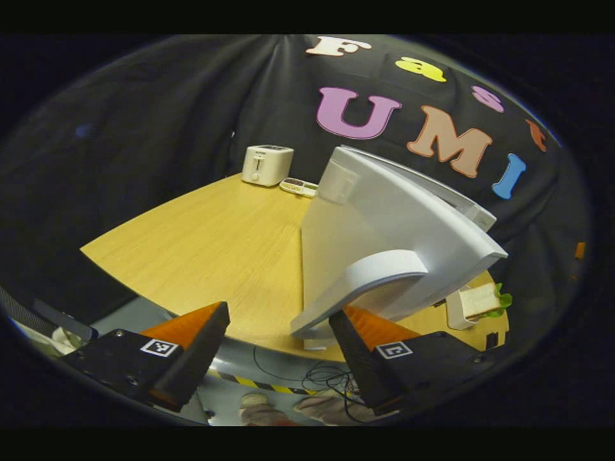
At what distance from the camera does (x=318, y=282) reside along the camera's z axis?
0.26 m

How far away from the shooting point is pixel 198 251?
303 mm

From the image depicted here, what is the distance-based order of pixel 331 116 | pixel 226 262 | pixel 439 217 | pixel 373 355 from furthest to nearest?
1. pixel 331 116
2. pixel 226 262
3. pixel 439 217
4. pixel 373 355

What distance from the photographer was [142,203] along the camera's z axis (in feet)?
1.69

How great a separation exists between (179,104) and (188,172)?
31.7 centimetres

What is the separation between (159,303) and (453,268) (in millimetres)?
297

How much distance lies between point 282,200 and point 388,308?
0.51 meters

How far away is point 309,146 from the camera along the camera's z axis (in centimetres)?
75.8

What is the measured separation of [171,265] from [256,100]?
0.76 m

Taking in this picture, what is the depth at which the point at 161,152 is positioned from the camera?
489 millimetres

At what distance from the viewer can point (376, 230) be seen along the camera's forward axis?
17.1cm

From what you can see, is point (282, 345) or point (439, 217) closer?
point (439, 217)

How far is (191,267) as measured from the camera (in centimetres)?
27.0

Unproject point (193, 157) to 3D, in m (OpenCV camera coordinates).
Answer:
(-0.421, -0.322, 0.641)

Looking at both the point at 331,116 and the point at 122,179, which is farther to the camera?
the point at 331,116

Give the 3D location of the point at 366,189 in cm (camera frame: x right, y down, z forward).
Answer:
(6.3, -4.9, 20.8)

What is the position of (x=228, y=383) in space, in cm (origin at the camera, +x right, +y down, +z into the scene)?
(-29.9, 73.3, 57.4)

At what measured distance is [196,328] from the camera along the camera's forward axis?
0.306ft

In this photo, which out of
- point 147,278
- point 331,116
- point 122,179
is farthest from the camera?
point 331,116

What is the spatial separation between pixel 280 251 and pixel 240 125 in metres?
0.67

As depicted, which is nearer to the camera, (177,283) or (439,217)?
(439,217)

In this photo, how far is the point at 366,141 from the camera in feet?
2.25

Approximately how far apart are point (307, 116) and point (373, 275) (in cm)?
78.3
